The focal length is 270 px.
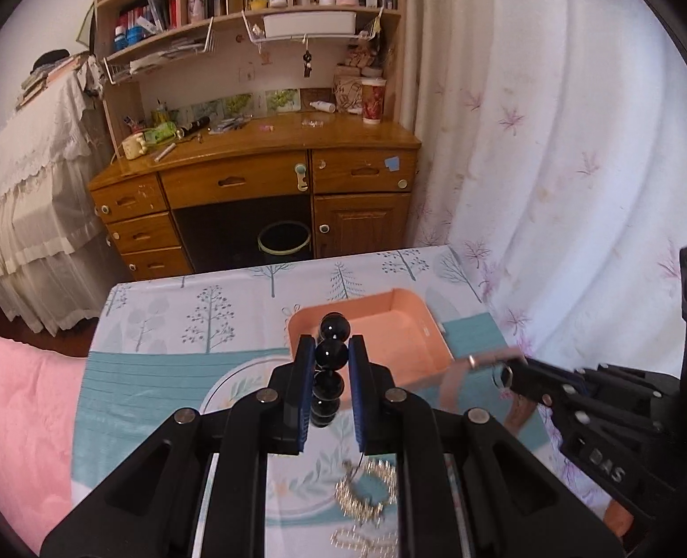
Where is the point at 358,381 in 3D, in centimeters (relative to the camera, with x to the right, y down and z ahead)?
(0.5, 3.5, 9.0)

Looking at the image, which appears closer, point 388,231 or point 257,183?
point 257,183

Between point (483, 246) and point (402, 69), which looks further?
point (402, 69)

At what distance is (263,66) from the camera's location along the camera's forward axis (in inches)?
35.50

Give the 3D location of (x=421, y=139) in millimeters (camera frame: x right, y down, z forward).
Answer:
(256, -447, 772)

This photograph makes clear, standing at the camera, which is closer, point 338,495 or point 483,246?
point 338,495

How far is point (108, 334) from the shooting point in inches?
12.89

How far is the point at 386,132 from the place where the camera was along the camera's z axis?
0.82 metres

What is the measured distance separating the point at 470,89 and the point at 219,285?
27.84 inches

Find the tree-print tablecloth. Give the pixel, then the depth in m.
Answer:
(171,318), 0.366 m

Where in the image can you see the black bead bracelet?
(330,353)

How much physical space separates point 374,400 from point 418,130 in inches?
35.55

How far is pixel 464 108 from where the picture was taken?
0.54 meters

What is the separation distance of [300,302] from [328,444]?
8.24 inches

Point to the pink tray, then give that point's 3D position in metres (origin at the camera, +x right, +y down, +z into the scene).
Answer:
[433, 331], at (0.112, 0.066, 0.323)

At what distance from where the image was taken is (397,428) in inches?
2.78

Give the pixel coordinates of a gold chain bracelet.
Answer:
(367, 495)

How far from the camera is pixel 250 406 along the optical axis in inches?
2.83

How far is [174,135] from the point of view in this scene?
866 mm

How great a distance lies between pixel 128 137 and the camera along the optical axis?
2.389ft

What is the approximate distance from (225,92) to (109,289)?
3.393 feet
